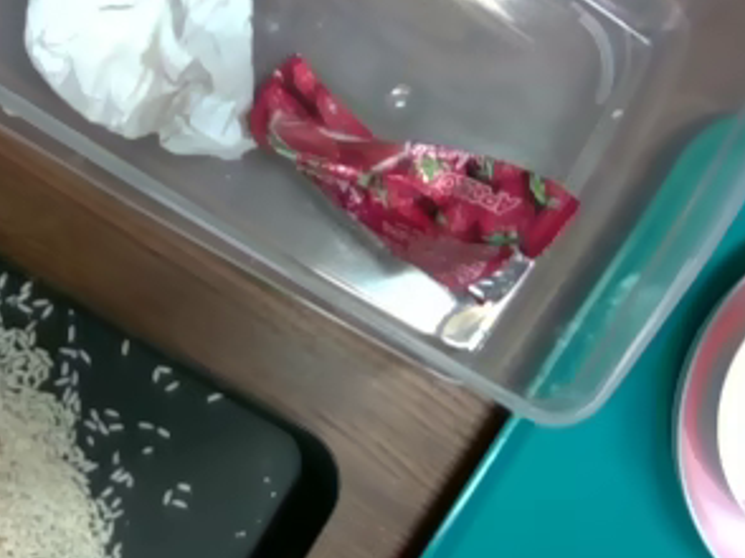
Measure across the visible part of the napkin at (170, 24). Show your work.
Real size: about 8.5 cm
Edge pixels: (27, 28), (252, 22)
Apparent size = sqrt((252 - 27)^2 + (28 - 22)^2) = 225 px
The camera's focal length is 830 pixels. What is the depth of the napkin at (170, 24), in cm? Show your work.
Depth = focal length * real size / apparent size = 830 * 8.5 / 225 = 31.4 cm
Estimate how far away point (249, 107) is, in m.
0.315
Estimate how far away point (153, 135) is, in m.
0.343
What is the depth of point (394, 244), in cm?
31.4
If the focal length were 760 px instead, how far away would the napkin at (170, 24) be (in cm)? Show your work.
Depth = focal length * real size / apparent size = 760 * 8.5 / 225 = 28.7 cm
